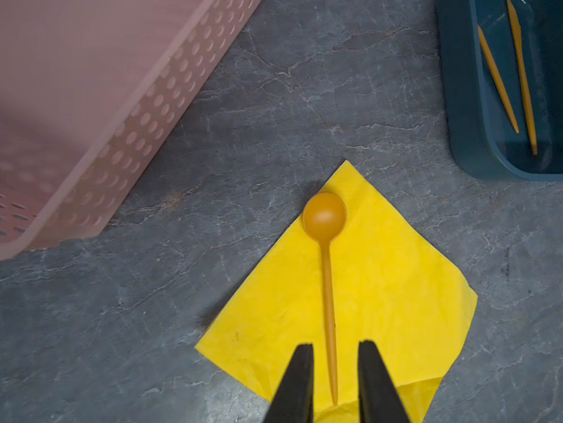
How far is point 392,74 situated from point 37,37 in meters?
0.314

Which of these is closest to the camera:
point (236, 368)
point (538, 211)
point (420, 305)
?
point (236, 368)

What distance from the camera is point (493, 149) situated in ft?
0.695

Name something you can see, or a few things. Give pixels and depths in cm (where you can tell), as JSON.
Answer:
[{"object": "pink perforated basket", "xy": [99, 128]}, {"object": "orange spoon", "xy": [327, 292], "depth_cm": 25.4}]

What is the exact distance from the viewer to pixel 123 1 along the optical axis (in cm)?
26.5

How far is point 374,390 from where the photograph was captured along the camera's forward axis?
6.6 cm

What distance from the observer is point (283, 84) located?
27.3 centimetres

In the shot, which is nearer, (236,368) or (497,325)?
(236,368)

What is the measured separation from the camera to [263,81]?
0.272 m

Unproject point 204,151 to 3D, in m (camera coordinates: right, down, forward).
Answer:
(-0.066, -0.050, 0.264)

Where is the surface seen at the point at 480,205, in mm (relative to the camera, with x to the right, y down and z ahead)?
(221, -6, 278)

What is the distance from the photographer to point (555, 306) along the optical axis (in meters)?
0.276

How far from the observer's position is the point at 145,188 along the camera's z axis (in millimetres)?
258

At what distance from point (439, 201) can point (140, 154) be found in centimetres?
27.8

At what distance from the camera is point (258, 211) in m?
0.263

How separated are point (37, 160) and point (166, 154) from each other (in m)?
0.090

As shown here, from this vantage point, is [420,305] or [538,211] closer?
[420,305]

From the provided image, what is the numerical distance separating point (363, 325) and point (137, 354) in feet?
0.619
